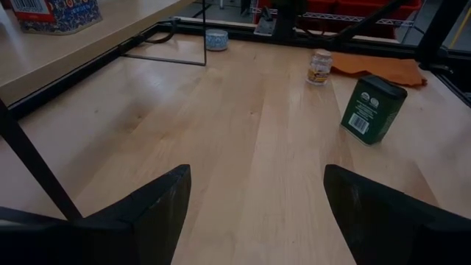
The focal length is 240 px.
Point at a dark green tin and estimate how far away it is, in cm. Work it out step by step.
Position in the image: (378, 96)
Endpoints: (356, 136), (386, 81)
Apparent size = √((386 − 356)² + (136 − 81)²) = 63 px
Real size ≈ 8.6 cm
Distance from the camera = focal length × real size / apparent size = 240 × 8.6 / 63 = 32.8 cm
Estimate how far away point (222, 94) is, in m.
0.44
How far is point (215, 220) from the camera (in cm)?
24.4
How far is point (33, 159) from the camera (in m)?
0.16
